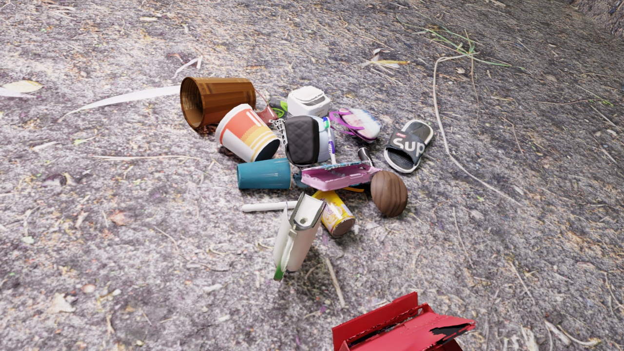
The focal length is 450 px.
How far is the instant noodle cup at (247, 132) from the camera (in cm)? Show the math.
Endpoints: (227, 113), (272, 157)
Physical span ≈ 16.0 cm
Span in pixels = sqrt((272 - 227)^2 + (157 - 113)^2) = 63 px
Distance from the camera = focal length * physical span / span in pixels = 450 * 16.0 / 63 = 114.3 cm
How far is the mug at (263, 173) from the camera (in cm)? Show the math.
Endpoints: (236, 173), (290, 173)
Physical span ≈ 12.9 cm
Span in pixels = 290 - 236 = 54 px
Distance from the camera = focal length * physical span / span in pixels = 450 * 12.9 / 54 = 107.5 cm
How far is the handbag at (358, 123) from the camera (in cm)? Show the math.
Endpoints: (329, 112), (379, 132)
Physical span ≈ 15.0 cm
Span in pixels = sqrt((379 - 329)^2 + (132 - 112)^2) = 54 px
Distance from the camera = focal length * physical span / span in pixels = 450 * 15.0 / 54 = 125.0 cm
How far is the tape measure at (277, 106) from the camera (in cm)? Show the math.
Endpoints: (278, 97), (278, 118)
Physical span ≈ 5.8 cm
Span in pixels = 118 - 97 = 21 px
Distance from the camera = focal length * physical span / span in pixels = 450 * 5.8 / 21 = 124.3 cm
